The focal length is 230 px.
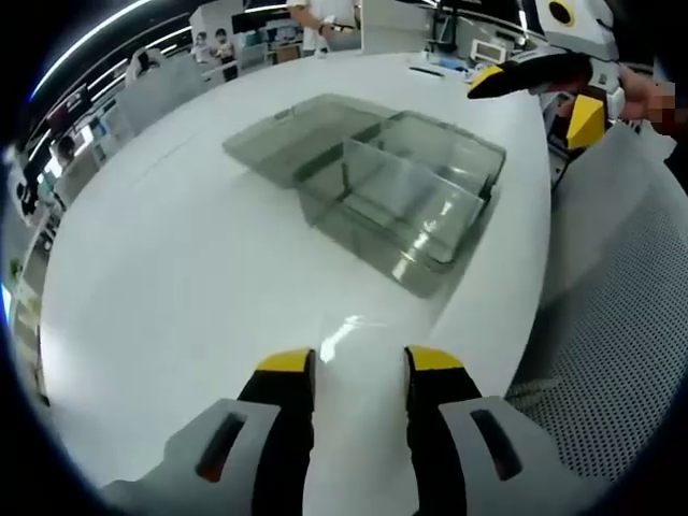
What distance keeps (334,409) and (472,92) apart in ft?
0.875

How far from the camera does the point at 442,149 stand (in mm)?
214

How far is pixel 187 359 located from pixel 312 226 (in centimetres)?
14.4

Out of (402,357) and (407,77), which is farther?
(407,77)

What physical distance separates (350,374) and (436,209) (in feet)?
0.387

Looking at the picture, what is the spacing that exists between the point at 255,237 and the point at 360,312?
106 mm

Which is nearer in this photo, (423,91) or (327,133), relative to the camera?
(327,133)

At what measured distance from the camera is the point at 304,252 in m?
0.167

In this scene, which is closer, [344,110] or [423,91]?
[344,110]

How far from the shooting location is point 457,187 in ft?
0.410

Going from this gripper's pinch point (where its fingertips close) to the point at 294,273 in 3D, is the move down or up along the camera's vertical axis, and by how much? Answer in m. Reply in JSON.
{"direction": "up", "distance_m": 0.034}

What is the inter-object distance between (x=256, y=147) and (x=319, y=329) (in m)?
0.178

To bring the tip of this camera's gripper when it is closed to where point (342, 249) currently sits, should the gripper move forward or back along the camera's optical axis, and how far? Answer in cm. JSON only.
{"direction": "forward", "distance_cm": 4.2}

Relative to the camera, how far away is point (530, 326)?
0.124 m

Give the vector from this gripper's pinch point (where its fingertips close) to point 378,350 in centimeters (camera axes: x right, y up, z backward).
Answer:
(1.8, -1.0, -0.1)

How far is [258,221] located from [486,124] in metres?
0.399

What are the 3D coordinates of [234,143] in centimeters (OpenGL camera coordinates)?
(-12.4, 11.1, -19.6)

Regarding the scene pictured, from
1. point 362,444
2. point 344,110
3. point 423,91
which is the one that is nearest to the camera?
point 362,444

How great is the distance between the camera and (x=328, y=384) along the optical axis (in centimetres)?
11.5

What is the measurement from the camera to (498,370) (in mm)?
110

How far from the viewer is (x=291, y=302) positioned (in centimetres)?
14.5

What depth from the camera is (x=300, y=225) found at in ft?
0.598

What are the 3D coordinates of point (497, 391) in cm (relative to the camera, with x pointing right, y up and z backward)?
(9.1, -9.0, -10.2)

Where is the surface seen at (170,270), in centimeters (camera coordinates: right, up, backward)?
(-17.0, -1.9, -16.0)

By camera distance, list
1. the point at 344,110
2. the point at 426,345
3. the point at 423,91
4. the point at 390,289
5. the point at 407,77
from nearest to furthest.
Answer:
the point at 426,345 < the point at 390,289 < the point at 344,110 < the point at 423,91 < the point at 407,77

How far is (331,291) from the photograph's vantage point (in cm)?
14.9

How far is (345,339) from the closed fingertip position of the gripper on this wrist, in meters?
0.007
